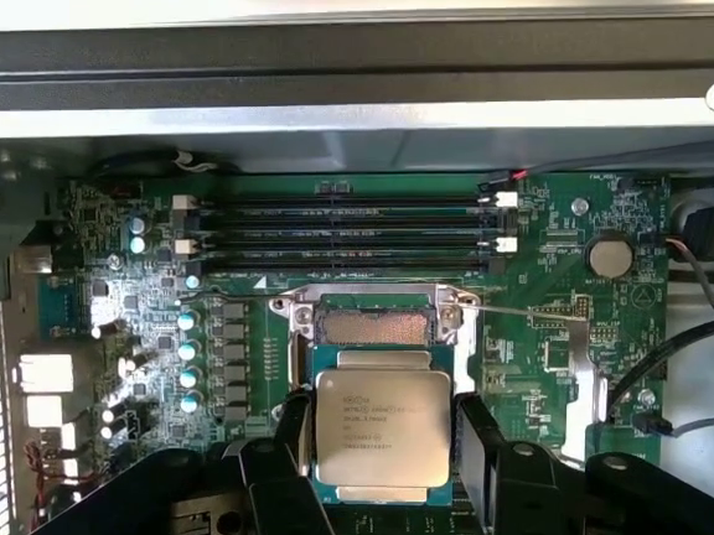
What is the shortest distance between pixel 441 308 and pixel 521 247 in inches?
1.97

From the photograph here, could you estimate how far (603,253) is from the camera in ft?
0.78

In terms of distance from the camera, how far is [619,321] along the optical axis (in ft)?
0.80

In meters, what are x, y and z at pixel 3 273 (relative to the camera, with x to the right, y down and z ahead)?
(-0.157, 0.002, 0.212)

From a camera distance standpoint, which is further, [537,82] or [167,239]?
[167,239]

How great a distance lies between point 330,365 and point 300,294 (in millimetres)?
93

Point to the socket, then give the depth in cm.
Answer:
(378,327), 23.8 cm

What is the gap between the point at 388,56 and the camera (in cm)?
8.4

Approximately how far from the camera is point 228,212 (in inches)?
9.42

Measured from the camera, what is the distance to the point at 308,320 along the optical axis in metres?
0.24

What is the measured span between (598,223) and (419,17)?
191 millimetres

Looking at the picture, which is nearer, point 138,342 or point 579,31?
point 579,31

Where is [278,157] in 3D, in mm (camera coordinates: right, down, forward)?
(-35, -49, 217)

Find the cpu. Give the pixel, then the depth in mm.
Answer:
[382, 429], 142 mm

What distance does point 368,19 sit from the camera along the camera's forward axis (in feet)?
0.28

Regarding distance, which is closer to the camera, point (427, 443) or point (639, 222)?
point (427, 443)

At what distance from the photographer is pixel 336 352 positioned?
0.505 feet

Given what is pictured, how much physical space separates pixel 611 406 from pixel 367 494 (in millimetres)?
138

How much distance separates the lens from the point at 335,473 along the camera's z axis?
141 millimetres
